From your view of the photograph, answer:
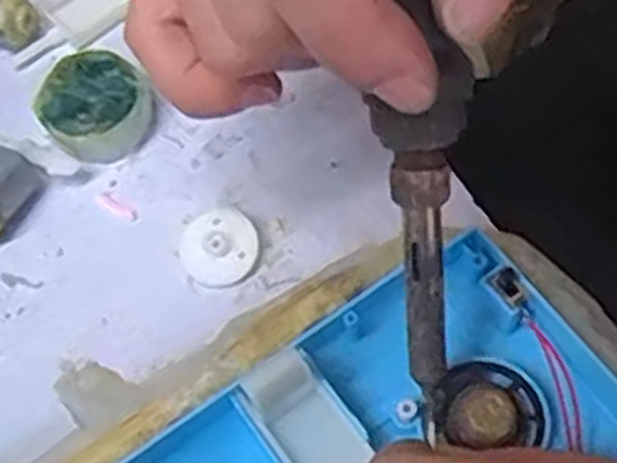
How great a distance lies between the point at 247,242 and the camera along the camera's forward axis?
28.0cm

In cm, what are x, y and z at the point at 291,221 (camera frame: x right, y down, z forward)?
(-0.5, -0.3, 28.7)

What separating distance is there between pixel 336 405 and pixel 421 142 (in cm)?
6.7

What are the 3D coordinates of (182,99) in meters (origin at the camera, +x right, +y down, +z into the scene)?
(-0.029, -0.031, 0.220)

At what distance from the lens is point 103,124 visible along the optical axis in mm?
290

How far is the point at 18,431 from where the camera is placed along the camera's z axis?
10.31 inches

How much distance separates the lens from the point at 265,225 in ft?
0.933

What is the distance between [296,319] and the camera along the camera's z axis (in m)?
0.226

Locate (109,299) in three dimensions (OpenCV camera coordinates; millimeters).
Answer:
(-57, 20, 279)

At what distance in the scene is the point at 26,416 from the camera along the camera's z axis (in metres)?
0.264

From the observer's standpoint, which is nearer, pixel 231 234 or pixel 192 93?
pixel 192 93

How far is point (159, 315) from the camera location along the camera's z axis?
0.901 ft

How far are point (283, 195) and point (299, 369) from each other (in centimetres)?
8.6

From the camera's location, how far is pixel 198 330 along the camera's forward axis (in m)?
0.272

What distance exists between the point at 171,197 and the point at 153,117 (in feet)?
0.091

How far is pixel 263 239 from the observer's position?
0.925 ft

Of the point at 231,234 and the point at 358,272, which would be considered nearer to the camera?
the point at 358,272

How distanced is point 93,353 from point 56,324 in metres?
0.015

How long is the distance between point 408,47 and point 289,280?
4.89 inches

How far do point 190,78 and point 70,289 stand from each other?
0.305ft
